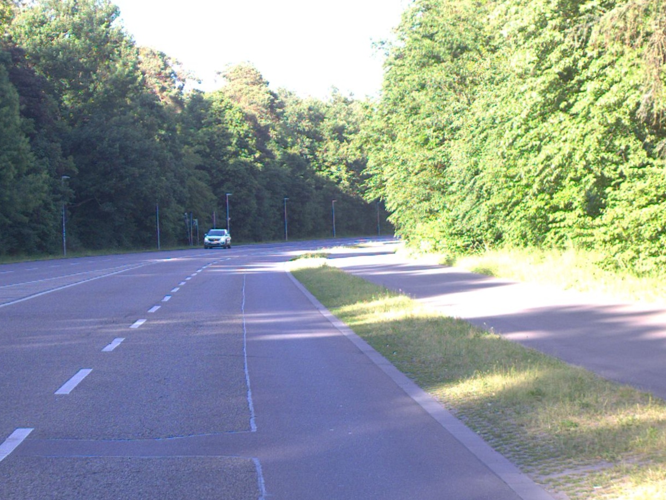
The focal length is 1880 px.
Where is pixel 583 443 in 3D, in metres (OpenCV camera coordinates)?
(1.78, 1.37, 13.40)

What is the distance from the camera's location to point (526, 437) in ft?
46.0

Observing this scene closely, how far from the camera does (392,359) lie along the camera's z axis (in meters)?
22.5

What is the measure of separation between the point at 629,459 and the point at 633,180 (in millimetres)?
31002

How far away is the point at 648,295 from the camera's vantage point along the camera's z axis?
3651 cm

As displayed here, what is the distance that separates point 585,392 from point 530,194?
38.4 m

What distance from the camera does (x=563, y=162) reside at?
47.5 meters

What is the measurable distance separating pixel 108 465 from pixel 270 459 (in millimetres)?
1217

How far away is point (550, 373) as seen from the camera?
749 inches

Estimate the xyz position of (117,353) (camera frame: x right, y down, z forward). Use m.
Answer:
(-2.63, 1.26, 22.77)

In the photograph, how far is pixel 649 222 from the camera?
3804cm

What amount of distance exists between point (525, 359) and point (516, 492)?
9.91 metres

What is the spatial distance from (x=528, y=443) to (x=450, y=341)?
36.8ft

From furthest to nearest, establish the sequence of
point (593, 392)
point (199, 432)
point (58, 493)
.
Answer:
point (593, 392)
point (199, 432)
point (58, 493)

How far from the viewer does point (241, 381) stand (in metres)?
19.0

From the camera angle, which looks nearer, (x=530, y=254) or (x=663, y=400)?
(x=663, y=400)

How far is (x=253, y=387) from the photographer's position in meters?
18.3

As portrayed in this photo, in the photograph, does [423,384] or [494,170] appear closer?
[423,384]

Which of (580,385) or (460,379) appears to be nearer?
(580,385)

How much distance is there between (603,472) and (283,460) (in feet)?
7.14

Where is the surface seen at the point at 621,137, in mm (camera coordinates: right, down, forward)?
(6745, -2613, 44250)

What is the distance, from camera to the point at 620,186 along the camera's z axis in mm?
46172

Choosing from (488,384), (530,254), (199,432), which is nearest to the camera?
(199,432)
